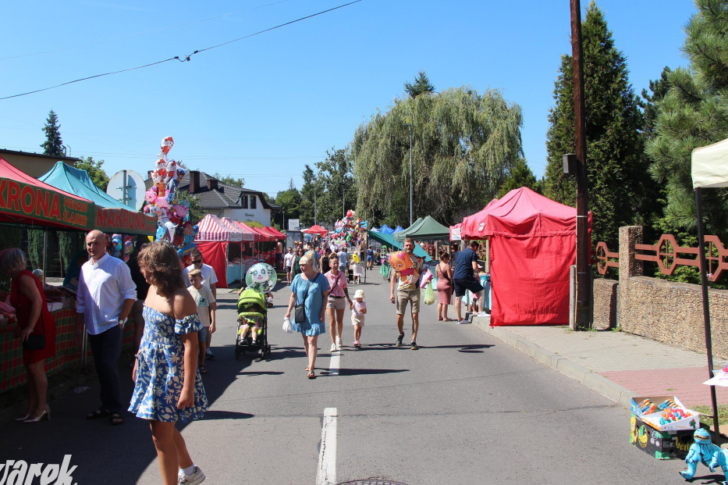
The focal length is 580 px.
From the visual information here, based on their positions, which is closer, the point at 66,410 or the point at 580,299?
the point at 66,410

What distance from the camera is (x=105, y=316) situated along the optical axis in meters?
5.87

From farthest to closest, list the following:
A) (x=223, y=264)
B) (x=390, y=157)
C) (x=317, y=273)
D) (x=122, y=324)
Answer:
(x=390, y=157) → (x=223, y=264) → (x=317, y=273) → (x=122, y=324)

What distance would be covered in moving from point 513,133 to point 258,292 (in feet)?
86.8

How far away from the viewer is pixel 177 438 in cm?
401

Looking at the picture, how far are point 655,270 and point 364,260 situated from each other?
2173 cm

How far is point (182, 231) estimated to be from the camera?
39.1ft

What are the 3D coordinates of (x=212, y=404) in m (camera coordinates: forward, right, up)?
(6.59, -1.74, -1.86)

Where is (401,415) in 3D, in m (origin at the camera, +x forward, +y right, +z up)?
(6.05, 0.39, -1.82)

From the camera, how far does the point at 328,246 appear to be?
3512cm

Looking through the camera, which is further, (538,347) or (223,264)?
(223,264)

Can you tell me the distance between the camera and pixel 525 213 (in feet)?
41.3

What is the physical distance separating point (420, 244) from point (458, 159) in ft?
18.6

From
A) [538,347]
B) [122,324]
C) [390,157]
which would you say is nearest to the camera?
[122,324]

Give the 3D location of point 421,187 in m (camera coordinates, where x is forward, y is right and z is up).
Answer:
(36.79, 3.67, 3.48)

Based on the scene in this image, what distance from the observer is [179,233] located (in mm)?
11669

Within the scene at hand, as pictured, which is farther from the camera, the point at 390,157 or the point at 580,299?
the point at 390,157

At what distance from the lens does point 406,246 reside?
10.4 metres

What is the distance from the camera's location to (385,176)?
36.6 m

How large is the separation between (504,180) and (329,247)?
10.9 meters

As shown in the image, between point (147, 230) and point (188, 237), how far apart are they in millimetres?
1930

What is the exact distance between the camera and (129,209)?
11159mm

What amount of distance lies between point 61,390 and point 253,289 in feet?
11.7
